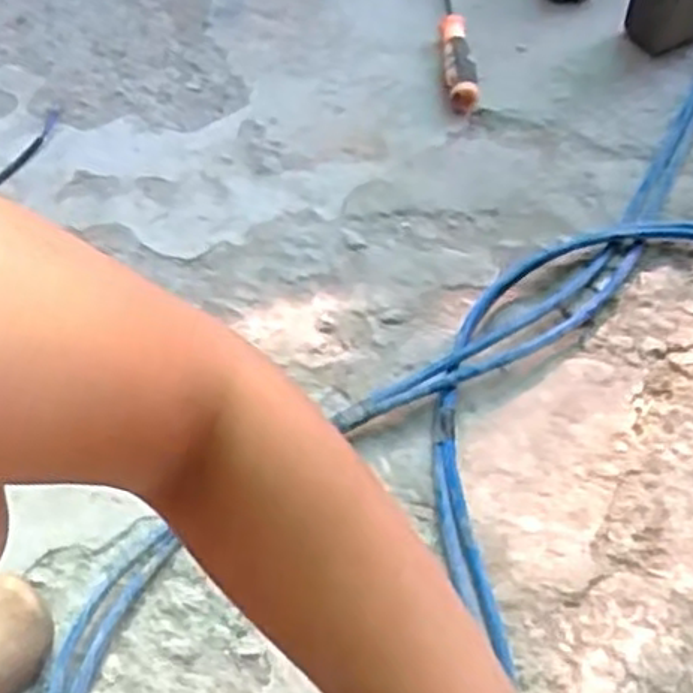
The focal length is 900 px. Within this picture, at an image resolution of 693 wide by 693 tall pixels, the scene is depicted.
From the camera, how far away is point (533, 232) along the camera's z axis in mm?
778

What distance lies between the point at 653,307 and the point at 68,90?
1.855 feet

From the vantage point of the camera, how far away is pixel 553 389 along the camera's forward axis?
68.9 cm

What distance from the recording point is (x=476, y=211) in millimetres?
793

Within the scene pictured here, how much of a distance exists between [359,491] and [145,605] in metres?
0.342

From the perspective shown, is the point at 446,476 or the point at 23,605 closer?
the point at 23,605

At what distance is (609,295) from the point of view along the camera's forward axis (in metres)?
0.735

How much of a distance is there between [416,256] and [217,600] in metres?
0.328

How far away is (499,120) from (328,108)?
15.8cm

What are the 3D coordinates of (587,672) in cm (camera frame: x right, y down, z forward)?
(15.0, 20.4, 57.8)

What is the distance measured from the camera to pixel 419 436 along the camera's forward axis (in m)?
0.659

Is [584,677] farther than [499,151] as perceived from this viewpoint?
No

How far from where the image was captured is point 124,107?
846mm

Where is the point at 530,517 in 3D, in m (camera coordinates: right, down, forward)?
(0.125, 0.117, 0.632)

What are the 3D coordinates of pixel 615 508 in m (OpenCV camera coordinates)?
(0.184, 0.111, 0.638)

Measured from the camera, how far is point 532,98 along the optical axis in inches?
34.16

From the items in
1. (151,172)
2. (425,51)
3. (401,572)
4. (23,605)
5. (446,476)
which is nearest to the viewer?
(401,572)

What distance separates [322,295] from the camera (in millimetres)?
736

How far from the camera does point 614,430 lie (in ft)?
2.190

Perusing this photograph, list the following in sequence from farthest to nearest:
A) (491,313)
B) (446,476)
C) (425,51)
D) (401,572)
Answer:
1. (425,51)
2. (491,313)
3. (446,476)
4. (401,572)

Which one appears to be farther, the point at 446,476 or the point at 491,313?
the point at 491,313

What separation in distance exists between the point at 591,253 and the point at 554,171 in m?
0.108

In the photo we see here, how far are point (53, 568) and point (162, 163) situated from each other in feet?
1.230
